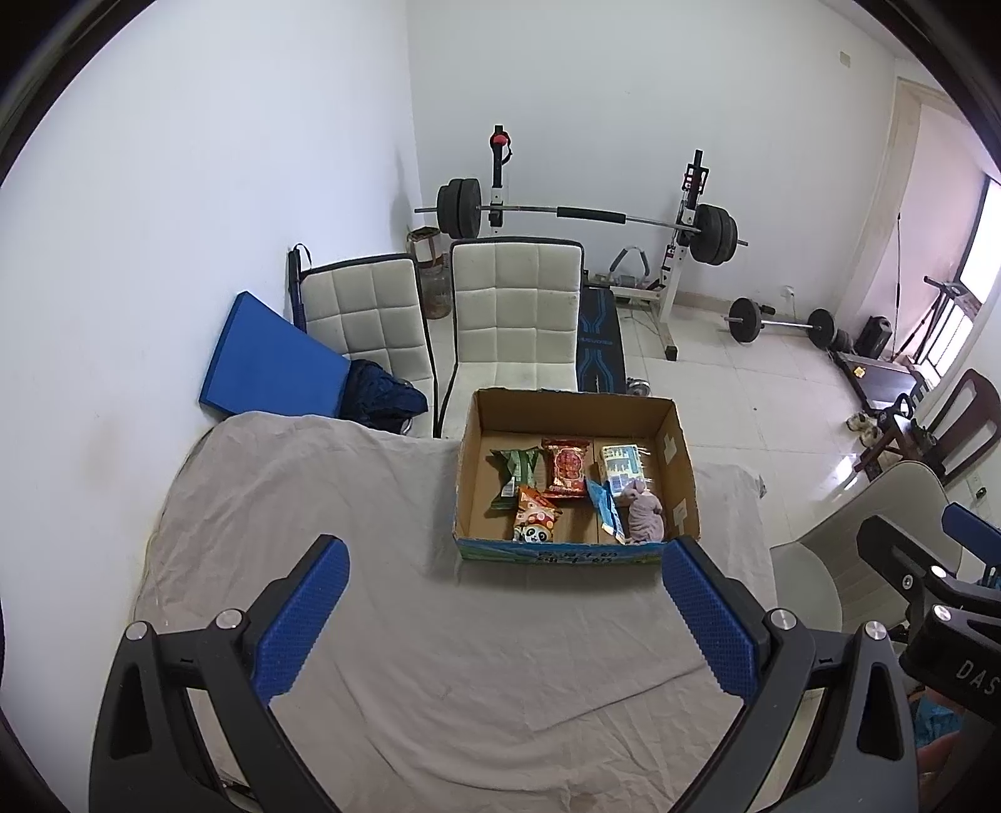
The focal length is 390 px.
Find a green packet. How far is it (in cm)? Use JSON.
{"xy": [519, 461], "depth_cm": 60.3}
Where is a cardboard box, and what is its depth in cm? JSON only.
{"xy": [505, 419], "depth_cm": 67.0}
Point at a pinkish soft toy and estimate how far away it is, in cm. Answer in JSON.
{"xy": [644, 506], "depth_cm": 52.8}
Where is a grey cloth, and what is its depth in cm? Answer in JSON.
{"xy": [453, 684], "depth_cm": 43.6}
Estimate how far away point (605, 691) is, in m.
0.422
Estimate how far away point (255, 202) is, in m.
0.713
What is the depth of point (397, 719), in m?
0.396
